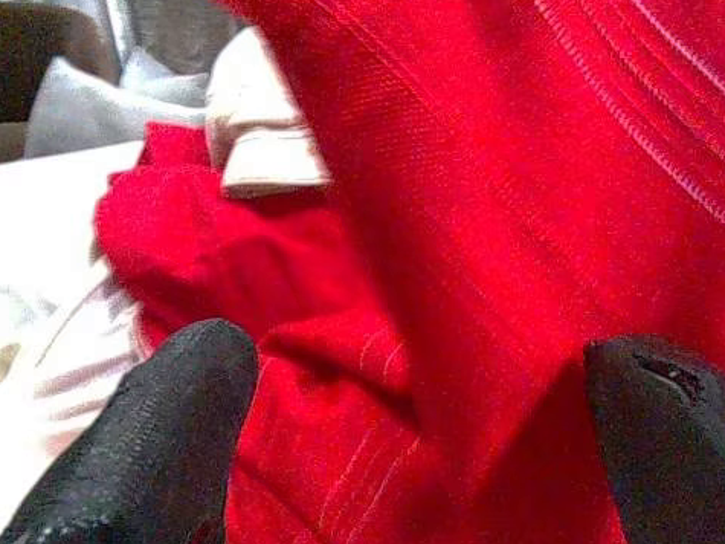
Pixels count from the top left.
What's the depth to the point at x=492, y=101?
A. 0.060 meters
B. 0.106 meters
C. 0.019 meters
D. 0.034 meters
B.
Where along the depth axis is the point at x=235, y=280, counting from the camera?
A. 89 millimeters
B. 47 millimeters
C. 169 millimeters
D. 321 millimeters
D.
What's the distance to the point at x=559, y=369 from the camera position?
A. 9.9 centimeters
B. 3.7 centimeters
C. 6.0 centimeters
A.
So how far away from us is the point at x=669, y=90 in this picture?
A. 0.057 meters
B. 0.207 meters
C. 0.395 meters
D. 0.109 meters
D.
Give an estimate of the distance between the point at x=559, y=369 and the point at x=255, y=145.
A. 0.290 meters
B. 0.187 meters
A.
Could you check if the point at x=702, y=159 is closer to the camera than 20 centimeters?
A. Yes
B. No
A.
